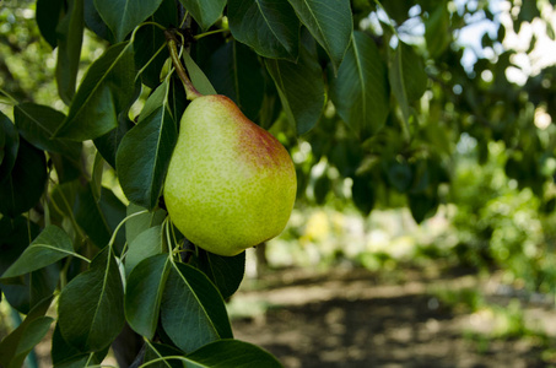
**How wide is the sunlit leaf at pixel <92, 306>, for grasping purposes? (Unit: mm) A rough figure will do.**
37 mm

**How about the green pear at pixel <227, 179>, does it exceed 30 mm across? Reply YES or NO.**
YES

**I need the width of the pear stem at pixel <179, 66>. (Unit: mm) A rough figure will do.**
4 mm

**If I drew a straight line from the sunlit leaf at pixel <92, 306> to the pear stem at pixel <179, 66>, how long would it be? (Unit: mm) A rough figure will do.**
146 mm

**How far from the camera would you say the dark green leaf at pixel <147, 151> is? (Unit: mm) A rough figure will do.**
443 mm

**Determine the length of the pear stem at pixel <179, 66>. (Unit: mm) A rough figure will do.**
44 mm

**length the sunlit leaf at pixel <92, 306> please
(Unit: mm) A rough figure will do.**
59 mm

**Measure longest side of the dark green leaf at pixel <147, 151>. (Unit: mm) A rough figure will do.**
69 mm

